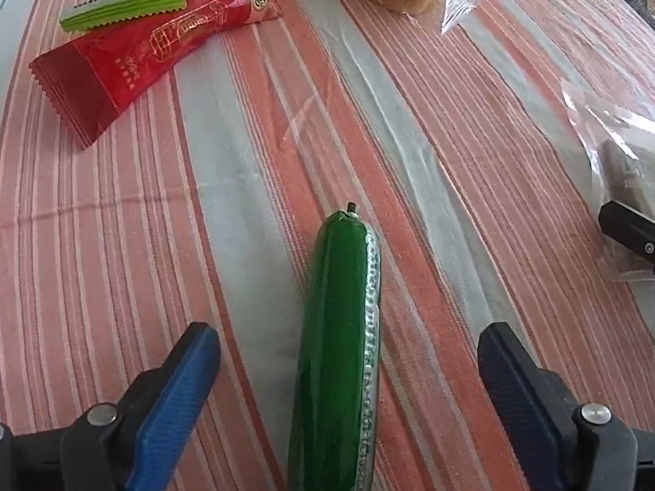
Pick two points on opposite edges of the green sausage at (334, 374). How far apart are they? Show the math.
True size ≈ 2.1 cm
Edges: (297, 372), (377, 378)
Size in pixels = √((377 - 297)² + (378 - 372)²) = 80 px
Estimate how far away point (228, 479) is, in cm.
10.1
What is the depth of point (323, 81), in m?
0.196
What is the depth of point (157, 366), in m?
0.113
